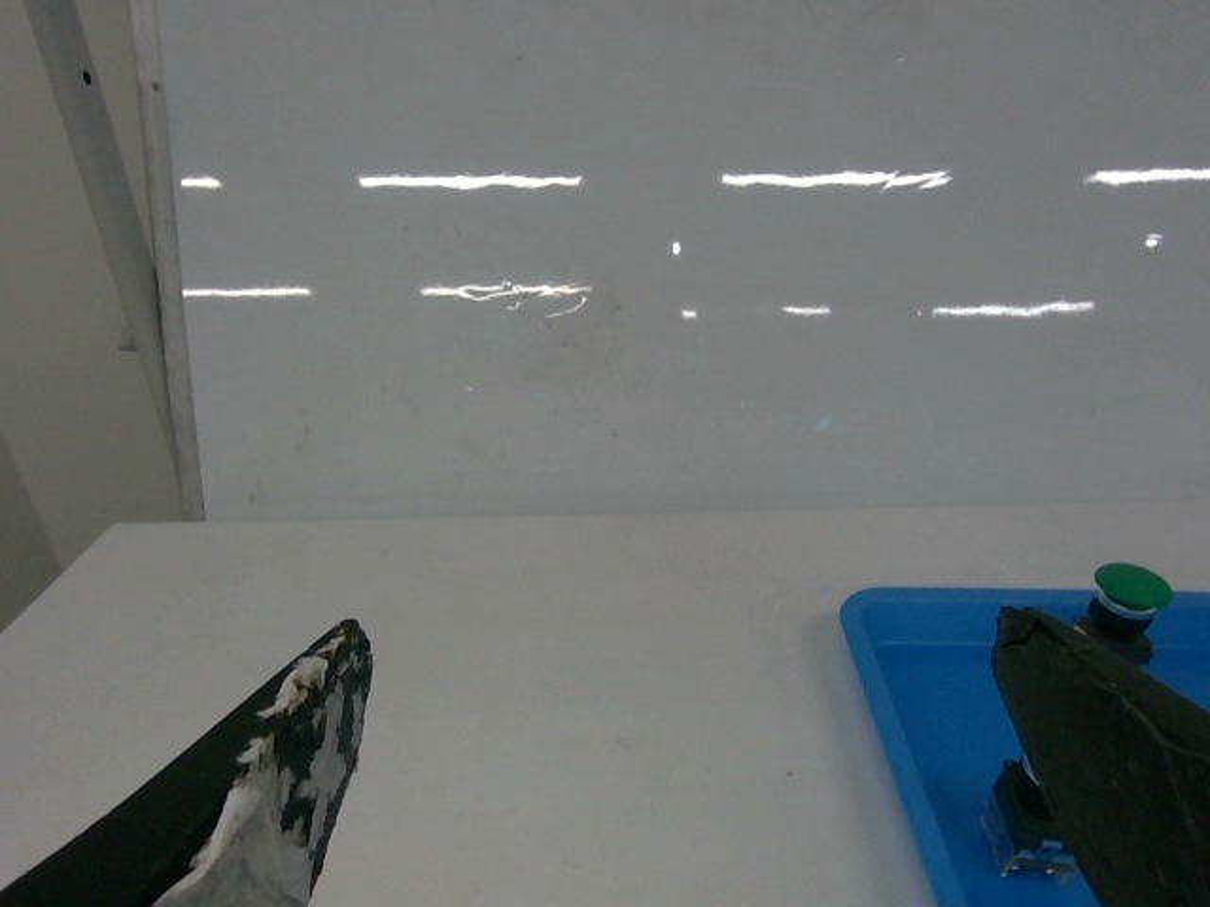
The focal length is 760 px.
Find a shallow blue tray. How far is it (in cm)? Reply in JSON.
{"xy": [917, 641], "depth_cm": 48.8}
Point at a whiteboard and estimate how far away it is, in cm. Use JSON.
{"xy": [526, 256], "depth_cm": 61.8}
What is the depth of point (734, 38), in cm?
59.1
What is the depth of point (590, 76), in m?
0.594
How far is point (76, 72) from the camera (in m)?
0.522
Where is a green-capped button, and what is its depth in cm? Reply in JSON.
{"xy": [1131, 586], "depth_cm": 41.8}
